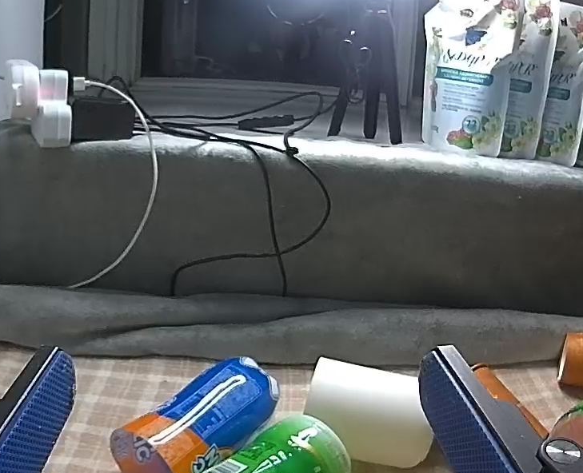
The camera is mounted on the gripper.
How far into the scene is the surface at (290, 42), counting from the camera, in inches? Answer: 44.9 in
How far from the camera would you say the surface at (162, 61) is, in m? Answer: 1.128 m
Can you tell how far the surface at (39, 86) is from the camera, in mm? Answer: 400 mm
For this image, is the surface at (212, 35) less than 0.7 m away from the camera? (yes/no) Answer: No
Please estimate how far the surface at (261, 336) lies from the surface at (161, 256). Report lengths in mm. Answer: 123 mm
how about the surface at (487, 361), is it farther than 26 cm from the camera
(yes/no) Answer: Yes
